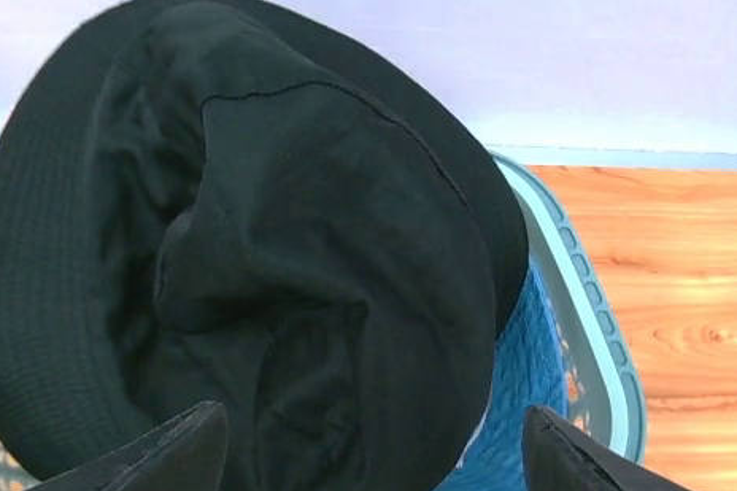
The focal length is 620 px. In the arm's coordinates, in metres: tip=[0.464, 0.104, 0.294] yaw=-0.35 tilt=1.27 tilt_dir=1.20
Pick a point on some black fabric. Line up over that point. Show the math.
Black fabric: at (224, 208)
Spot straight below the gripper: (369, 470)
Offset right in the picture ≈ -0.043 m
Offset up in the picture ≈ 0.061 m
Picture right, in the arm's axes = (cos(yaw), sin(yaw)) = (cos(-0.35), sin(-0.35)) = (0.939, -0.343)
Picture up, in the arm's axes = (-sin(yaw), cos(yaw)) = (0.343, 0.939)
Move = offset right × picture right + offset up × picture up = -0.043 × (0.939, -0.343) + 0.061 × (0.343, 0.939) = (-0.019, 0.072) m
Goal = tip + move = (0.464, 0.104) + (-0.019, 0.072) = (0.445, 0.176) m
Length of the move = √((-0.019)² + 0.072²) = 0.074 m
Lined up to begin with (within 0.02 m)? 0.074 ≥ 0.02, so no
